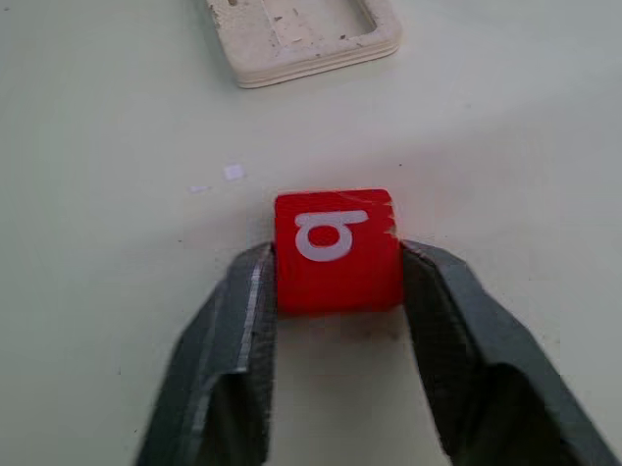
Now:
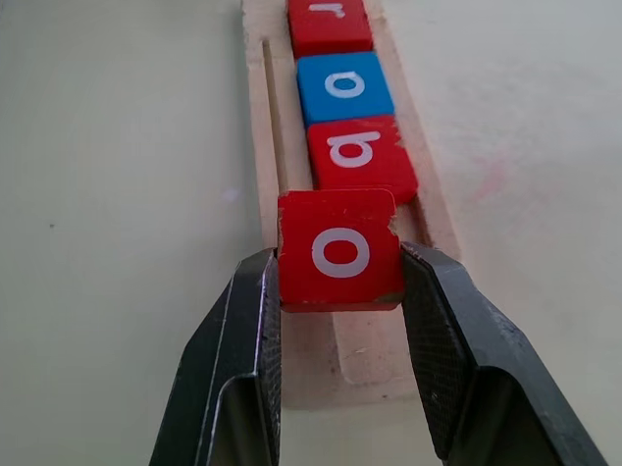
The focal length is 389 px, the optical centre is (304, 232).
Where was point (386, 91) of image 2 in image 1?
out of view
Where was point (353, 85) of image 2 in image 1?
out of view
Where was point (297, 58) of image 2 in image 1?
out of view
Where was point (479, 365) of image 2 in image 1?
on the gripper
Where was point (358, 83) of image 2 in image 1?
out of view
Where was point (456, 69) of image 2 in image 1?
out of view
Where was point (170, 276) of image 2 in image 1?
[131, 30]
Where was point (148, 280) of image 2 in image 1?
[113, 35]
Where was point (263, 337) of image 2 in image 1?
on the gripper
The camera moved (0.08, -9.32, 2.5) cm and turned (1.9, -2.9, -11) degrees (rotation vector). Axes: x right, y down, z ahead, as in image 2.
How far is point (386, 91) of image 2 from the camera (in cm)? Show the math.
Match in image 1: out of view, so can't triangulate
Depth ≈ 14.1 cm
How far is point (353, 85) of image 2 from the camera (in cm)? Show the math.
Match in image 1: out of view, so can't triangulate
Depth ≈ 14.1 cm
